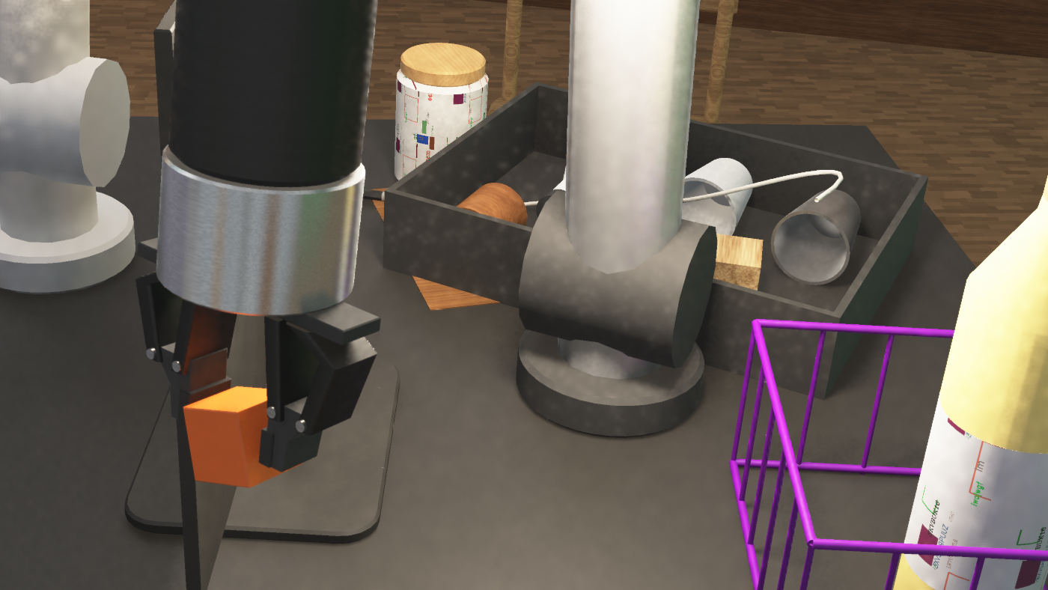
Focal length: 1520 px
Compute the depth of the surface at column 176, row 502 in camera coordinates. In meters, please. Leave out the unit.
1.0
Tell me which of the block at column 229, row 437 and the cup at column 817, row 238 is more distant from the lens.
cup
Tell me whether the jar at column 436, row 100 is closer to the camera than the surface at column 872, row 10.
Yes
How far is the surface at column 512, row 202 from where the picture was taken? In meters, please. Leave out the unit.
1.3
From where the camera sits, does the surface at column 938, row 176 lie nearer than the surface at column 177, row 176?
No
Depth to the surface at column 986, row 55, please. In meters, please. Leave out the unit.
4.6
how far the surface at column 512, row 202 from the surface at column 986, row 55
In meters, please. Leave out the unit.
3.6
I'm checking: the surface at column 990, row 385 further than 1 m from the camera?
No
